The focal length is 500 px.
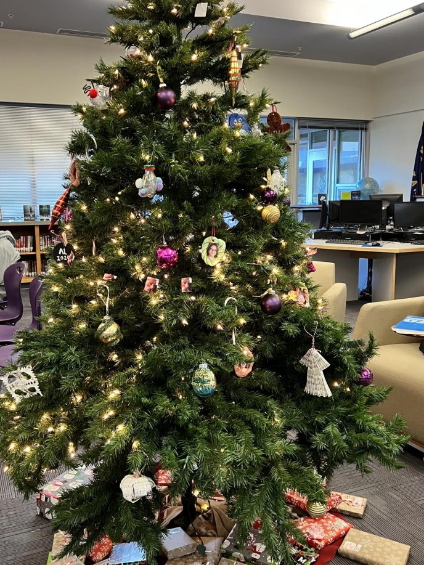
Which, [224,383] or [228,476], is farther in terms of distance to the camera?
[224,383]

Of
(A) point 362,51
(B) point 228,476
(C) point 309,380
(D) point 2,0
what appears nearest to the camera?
(B) point 228,476

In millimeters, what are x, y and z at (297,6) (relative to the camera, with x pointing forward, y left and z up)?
(6199, -1053, 3413)

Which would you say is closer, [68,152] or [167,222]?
[167,222]

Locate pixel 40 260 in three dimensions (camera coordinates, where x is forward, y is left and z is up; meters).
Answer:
(6.79, 2.33, 0.29)

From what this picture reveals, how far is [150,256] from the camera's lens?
4.86 feet

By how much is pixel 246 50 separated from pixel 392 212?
15.4 ft

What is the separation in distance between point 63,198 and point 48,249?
11.5 inches

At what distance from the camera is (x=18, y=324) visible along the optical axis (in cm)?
507

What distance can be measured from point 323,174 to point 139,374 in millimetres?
8389

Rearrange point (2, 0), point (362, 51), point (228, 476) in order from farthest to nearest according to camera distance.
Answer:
point (362, 51)
point (2, 0)
point (228, 476)

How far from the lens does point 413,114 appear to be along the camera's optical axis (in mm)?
8483

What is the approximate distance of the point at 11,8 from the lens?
5.61 meters

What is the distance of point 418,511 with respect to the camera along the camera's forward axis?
2.12m

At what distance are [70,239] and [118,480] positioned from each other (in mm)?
799

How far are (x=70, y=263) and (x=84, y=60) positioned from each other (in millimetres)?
6279

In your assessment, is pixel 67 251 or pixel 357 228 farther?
pixel 357 228

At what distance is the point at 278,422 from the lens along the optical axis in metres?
1.49

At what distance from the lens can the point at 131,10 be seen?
1590 mm

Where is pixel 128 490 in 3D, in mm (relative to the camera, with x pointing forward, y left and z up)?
(1331, 220, -547)

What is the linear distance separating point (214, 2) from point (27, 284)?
6083mm

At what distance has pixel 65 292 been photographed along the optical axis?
5.29ft

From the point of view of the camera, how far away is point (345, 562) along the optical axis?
182 centimetres
